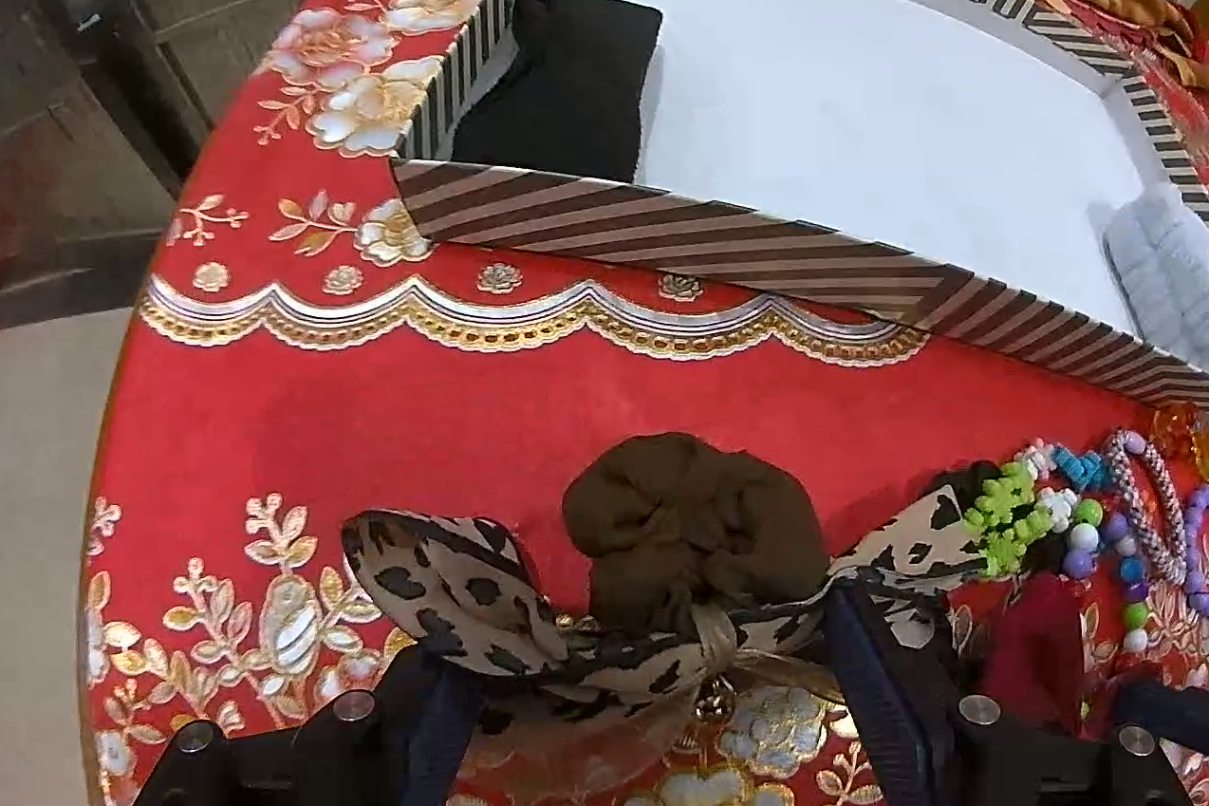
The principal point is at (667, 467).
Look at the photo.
How many cm is the brown scrunchie from the camera along each axis? The axes are x right, y down, z forward; give signed x, y, z. (0.5, 1.5, 10.8)
Relative to the camera, what is the 3D location of the leopard-print bow? Give three values in cm along the axes x right, y down, z forward. (-2.4, 2.6, 9.2)
